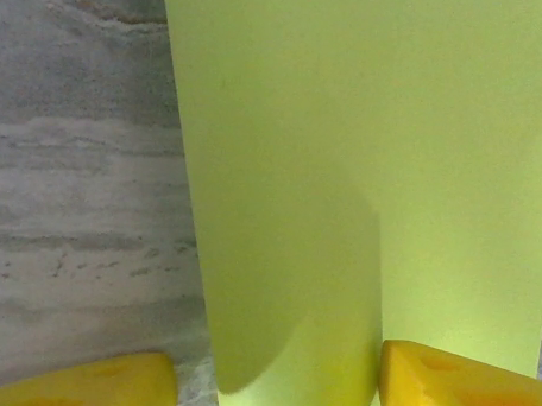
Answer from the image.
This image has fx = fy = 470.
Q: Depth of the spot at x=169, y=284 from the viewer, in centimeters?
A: 8.5
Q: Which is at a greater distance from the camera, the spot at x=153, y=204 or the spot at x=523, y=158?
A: spot at x=523, y=158
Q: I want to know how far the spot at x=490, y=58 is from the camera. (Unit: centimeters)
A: 9.0
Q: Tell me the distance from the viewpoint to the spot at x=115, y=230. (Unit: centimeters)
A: 7.9
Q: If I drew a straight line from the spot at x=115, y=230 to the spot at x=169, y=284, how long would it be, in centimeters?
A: 1.4
